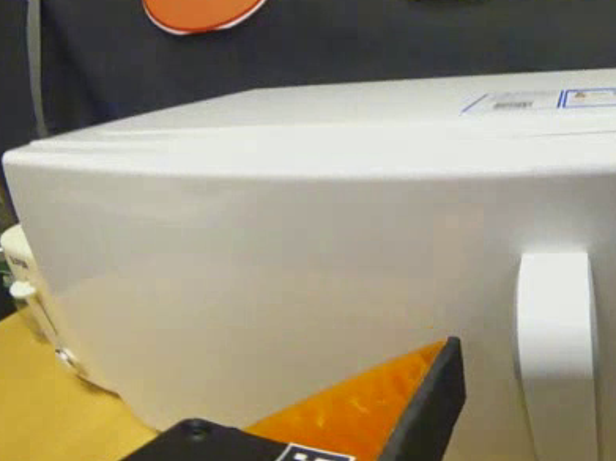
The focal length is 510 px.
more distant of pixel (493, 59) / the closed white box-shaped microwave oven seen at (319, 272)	Pixel (493, 59)
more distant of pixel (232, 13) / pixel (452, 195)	Pixel (232, 13)
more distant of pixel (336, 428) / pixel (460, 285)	Pixel (460, 285)
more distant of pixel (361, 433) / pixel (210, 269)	Pixel (210, 269)
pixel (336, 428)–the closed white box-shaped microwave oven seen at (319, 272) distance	75mm
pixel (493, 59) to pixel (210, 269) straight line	461mm
